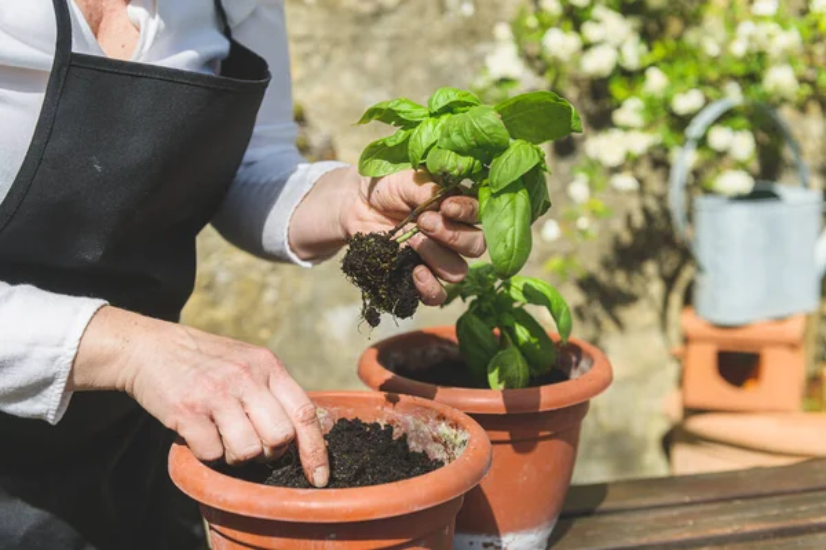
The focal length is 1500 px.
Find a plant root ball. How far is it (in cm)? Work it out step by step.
Location: (382, 276)
Edges: (362, 233), (401, 317)
Apparent size = sqrt((401 - 362)^2 + (317 - 233)^2) = 93 px
Real size ≈ 6.6 cm
Distance from the camera = focal length * real size / apparent size = 1500 * 6.6 / 93 = 106.5 cm
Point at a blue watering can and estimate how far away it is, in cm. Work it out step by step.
Location: (752, 237)
Edges: (711, 105), (774, 317)
Apparent size = sqrt((774 - 711)^2 + (317 - 105)^2) = 221 px
Real size ≈ 32.1 cm
Distance from the camera = focal length * real size / apparent size = 1500 * 32.1 / 221 = 217.9 cm
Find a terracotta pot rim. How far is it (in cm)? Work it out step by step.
Location: (340, 499)
Edges: (186, 494), (489, 463)
Apparent size = sqrt((489 - 186)^2 + (494 - 463)^2) = 305 px
Real size ≈ 19.1 cm
Distance from the camera = focal length * real size / apparent size = 1500 * 19.1 / 305 = 93.9 cm
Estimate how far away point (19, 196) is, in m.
1.07
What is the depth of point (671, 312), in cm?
237.0
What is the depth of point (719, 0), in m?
2.30
